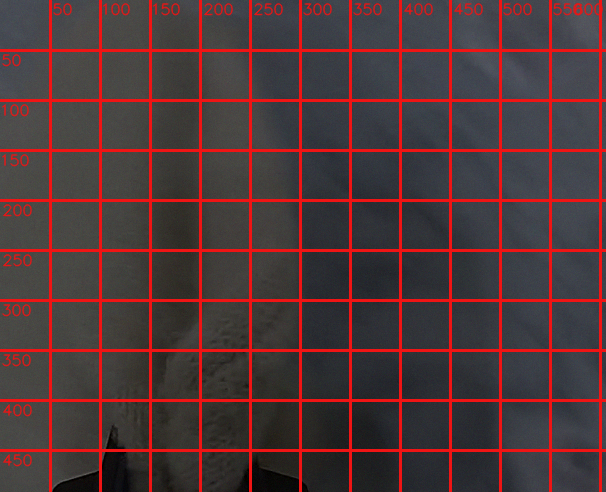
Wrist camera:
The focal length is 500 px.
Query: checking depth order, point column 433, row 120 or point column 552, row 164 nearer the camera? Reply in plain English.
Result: Looks like point column 552, row 164.
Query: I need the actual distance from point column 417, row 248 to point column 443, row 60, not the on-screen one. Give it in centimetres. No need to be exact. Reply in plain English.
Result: Just about 8 centimeters.
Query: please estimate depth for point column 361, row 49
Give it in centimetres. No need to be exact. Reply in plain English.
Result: I'd say 20 centimeters.
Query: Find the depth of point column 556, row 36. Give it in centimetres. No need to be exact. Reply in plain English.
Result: Depth: 16 centimeters.
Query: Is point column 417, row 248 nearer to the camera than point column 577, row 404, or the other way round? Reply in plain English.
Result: Point column 577, row 404 sits closer.
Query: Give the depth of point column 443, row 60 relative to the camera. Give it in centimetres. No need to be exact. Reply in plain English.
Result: The camera is 18 centimeters from point column 443, row 60.
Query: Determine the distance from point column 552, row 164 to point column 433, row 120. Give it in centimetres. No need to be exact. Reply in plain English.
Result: It's about 5 centimeters.
